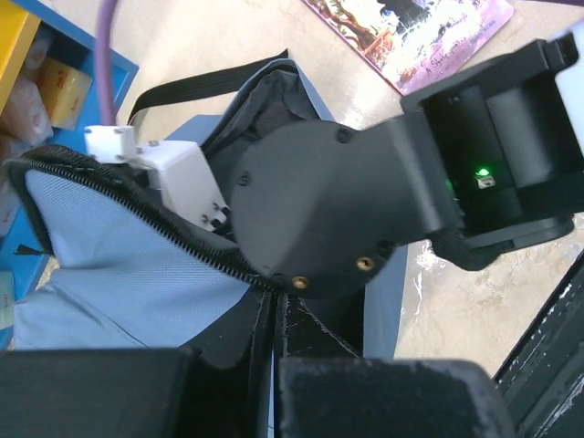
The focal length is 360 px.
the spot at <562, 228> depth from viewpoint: 15.3 centimetres
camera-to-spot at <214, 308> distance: 18.3 centimetres
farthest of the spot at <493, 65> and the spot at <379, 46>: The spot at <379, 46>
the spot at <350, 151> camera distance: 10.1 centimetres
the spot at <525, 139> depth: 13.5 centimetres
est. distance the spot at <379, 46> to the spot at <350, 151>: 33.2 centimetres
